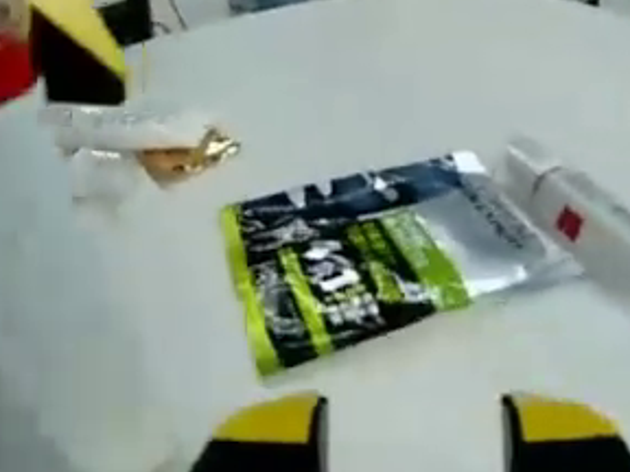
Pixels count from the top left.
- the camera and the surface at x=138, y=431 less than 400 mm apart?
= Yes.
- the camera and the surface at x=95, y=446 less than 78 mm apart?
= No.
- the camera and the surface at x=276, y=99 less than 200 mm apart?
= No.
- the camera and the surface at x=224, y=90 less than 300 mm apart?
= No.
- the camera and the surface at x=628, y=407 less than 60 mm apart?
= No.
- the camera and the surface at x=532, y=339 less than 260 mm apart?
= Yes.
